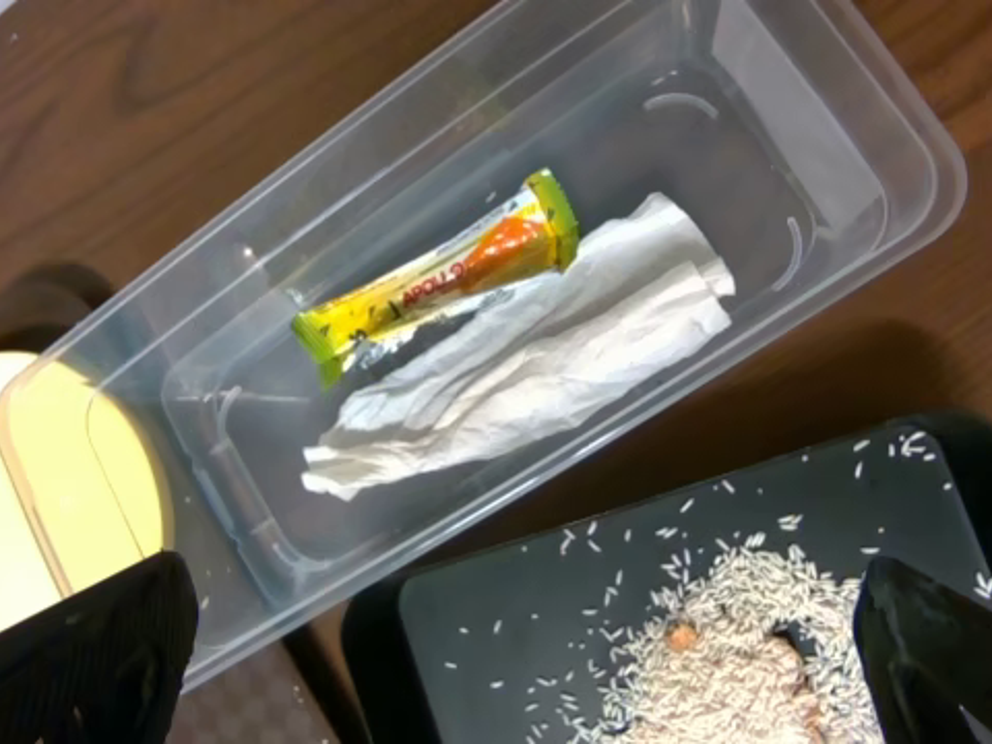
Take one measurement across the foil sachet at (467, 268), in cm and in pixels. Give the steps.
Real size ≈ 13.1 cm
Opposite edges: (317, 358), (571, 208)
Apparent size = √((571 - 317)² + (358 - 208)²) = 295 px
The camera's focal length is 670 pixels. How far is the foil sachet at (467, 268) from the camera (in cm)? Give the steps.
Distance = focal length × real size / apparent size = 670 × 13.1 / 295 = 29.8 cm
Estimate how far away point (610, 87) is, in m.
0.30
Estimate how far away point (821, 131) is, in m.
0.23
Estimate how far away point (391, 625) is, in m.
0.32
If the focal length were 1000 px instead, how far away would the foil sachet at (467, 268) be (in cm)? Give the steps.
Distance = focal length × real size / apparent size = 1000 × 13.1 / 295 = 44.4 cm
